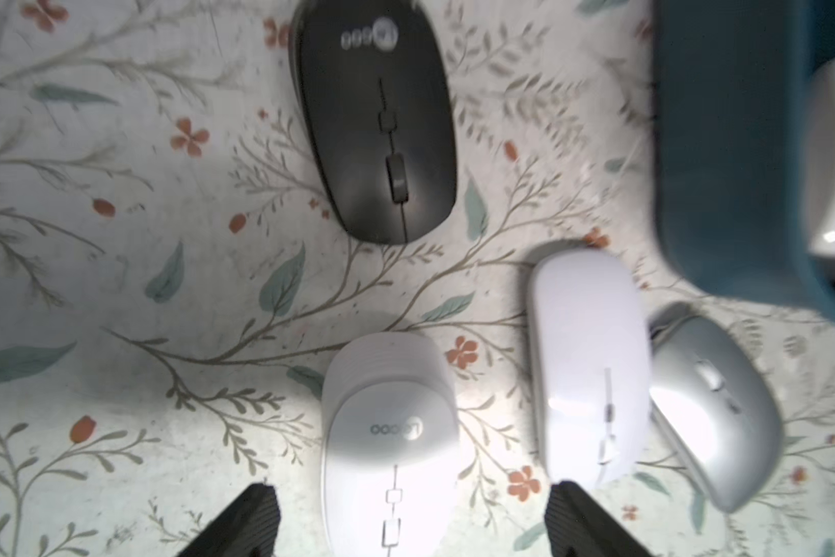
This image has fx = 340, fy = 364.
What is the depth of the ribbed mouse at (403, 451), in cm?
13.5
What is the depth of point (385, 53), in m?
0.122
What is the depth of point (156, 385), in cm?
14.2
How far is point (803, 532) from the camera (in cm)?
21.5
